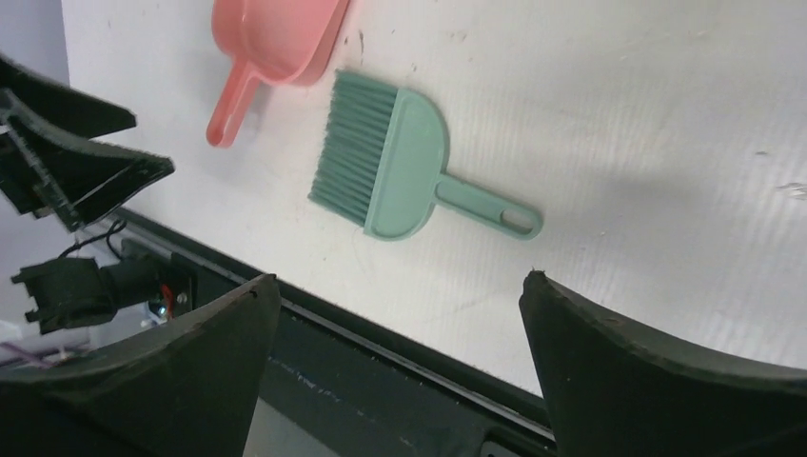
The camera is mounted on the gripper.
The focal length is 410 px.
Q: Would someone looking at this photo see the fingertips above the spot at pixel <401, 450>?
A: Yes.
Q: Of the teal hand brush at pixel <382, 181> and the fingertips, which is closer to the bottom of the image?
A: The fingertips are closer to the bottom edge than the teal hand brush at pixel <382, 181>.
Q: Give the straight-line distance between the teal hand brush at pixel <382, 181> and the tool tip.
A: 19.4 centimeters away.
